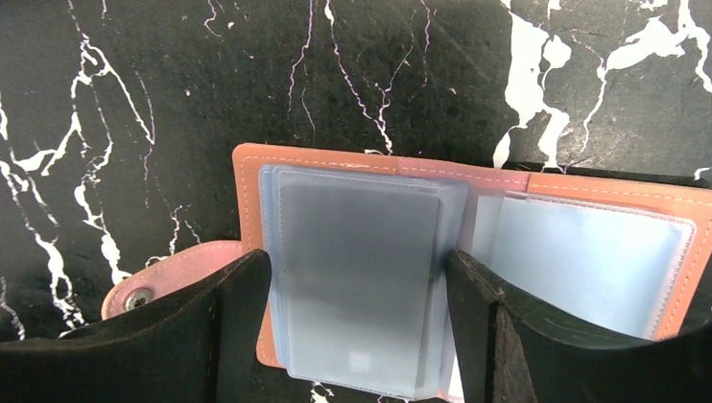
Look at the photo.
[request] From where this photo was taken, how far away is the spot at pixel (x=17, y=172)?
[reply] 18.2 cm
[request] From where this photo was taken, how far away is the spot at pixel (x=515, y=29)?
[reply] 11.8 cm
[request] From where this photo was taken, how far away is the spot at pixel (x=71, y=81)?
[reply] 15.8 cm
[request] From where this photo was taken, how far away is the spot at pixel (x=557, y=174)?
[reply] 12.8 cm
[request] From where this photo was taken, how far away is the spot at pixel (x=242, y=156)?
[reply] 15.2 cm
[request] From where this photo was taken, how far away is the spot at pixel (x=284, y=73)?
[reply] 13.9 cm
[request] The spot at pixel (x=284, y=73) and the spot at pixel (x=383, y=134): distance?
[reply] 3.8 cm
